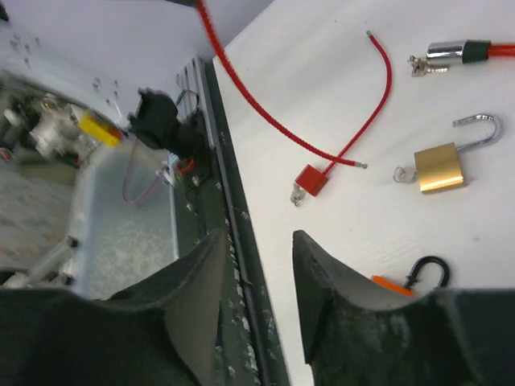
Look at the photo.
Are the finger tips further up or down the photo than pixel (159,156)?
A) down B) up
A

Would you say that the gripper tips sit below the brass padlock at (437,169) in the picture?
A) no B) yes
B

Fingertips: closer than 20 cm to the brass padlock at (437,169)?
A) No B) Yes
A

